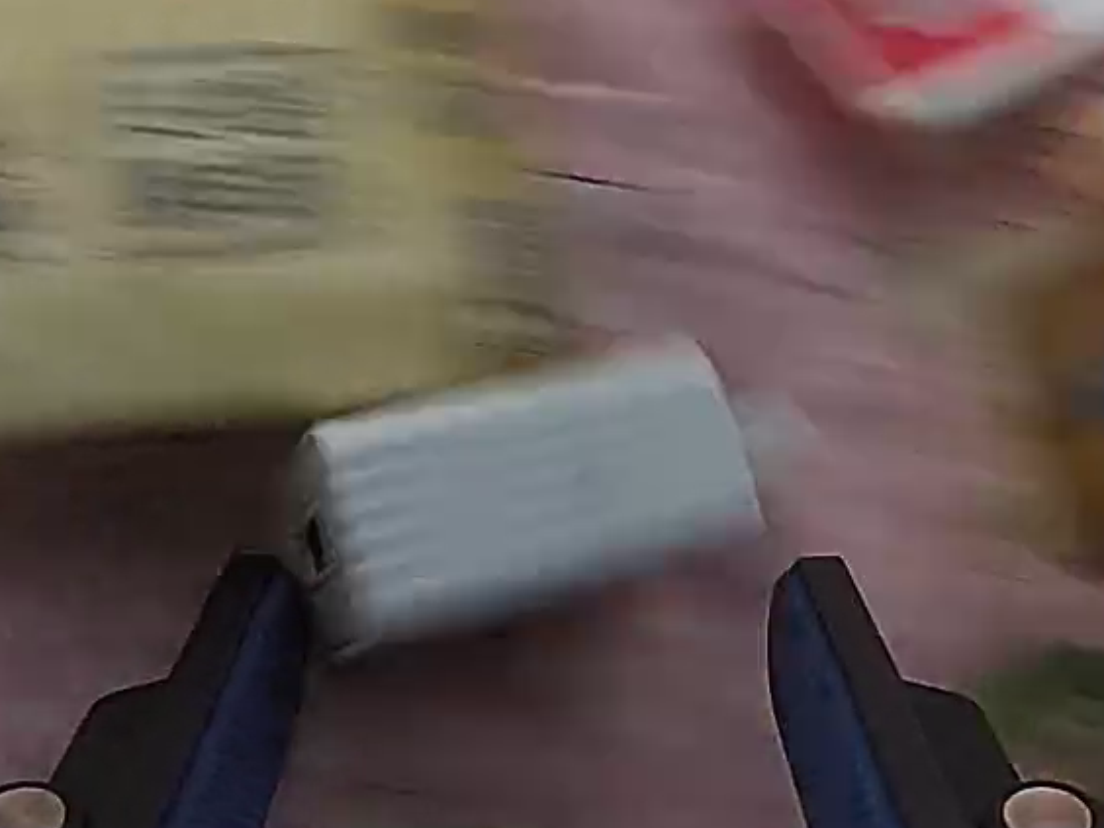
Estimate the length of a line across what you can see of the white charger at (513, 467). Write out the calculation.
Real span ≈ 2.2 cm
Edges: (494, 384), (547, 605)
Span in pixels = √((547 − 494)² + (605 − 384)²) = 227 px
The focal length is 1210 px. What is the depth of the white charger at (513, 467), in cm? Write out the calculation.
Distance = focal length × real span ÷ span in pixels = 1210 × 2.2 ÷ 227 = 11.7 cm
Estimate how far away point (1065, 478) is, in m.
0.17
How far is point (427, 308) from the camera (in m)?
0.12
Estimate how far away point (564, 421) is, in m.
0.12
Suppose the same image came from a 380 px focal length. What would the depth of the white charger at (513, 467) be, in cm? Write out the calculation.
Distance = focal length × real span ÷ span in pixels = 380 × 2.2 ÷ 227 = 3.7 cm
